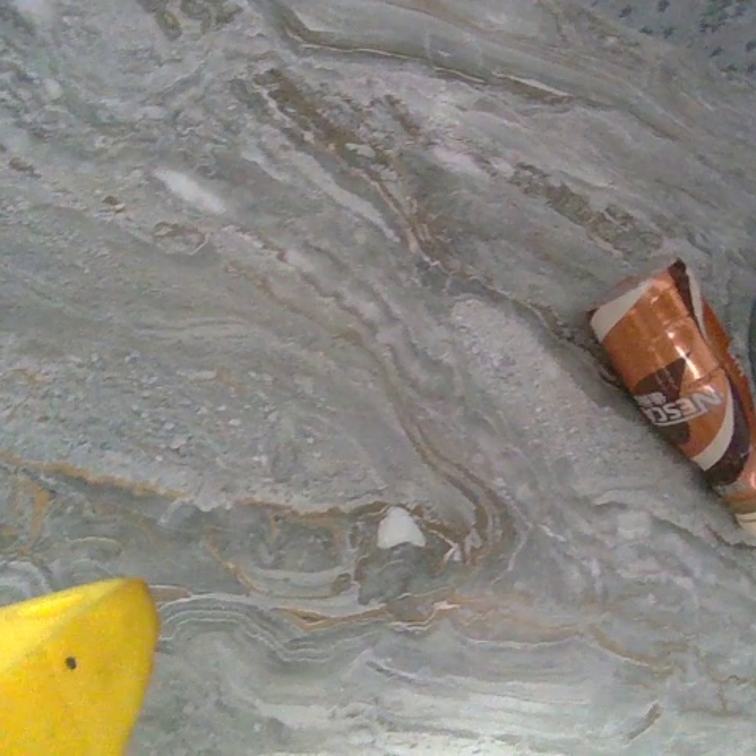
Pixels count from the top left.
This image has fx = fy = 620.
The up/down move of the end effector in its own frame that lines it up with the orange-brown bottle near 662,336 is 1.8 inches down.
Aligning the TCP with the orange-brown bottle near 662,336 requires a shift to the right.
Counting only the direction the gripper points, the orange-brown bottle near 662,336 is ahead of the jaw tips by 8.8 inches.
